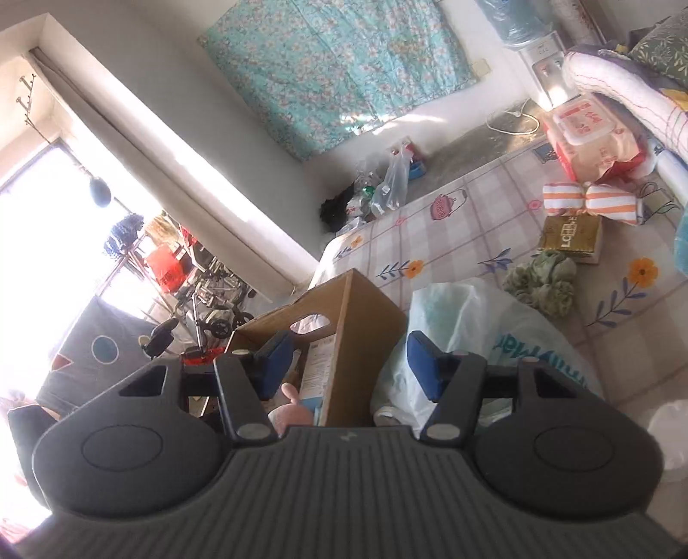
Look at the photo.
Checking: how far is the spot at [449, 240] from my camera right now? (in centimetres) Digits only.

53

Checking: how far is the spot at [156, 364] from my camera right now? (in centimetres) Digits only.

8

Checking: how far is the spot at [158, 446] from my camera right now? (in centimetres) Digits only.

5

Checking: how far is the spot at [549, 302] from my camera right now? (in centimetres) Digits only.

30

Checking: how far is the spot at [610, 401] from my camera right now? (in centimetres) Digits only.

21

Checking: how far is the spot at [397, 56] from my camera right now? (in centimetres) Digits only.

135

